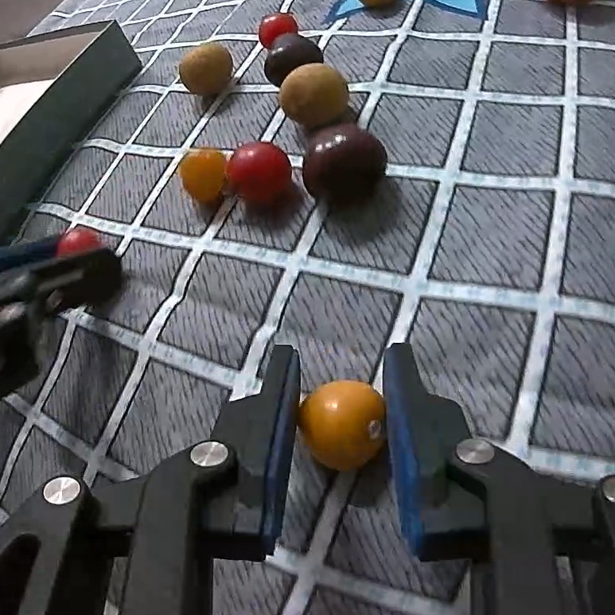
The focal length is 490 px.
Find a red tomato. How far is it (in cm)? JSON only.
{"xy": [78, 238], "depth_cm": 17.1}
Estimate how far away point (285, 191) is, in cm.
17.8
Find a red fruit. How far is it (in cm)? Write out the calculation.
Pixel: (259, 173)
Endpoints: (236, 149), (282, 195)
Apparent span = √((282 - 236)² + (195 - 149)²) = 65 px
Real span ≈ 2.3 cm
Distance from the camera = focal length · real span / apparent span = 490 · 2.3 / 65 = 17.3 cm
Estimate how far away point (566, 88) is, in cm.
17.2
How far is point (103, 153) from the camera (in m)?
0.227
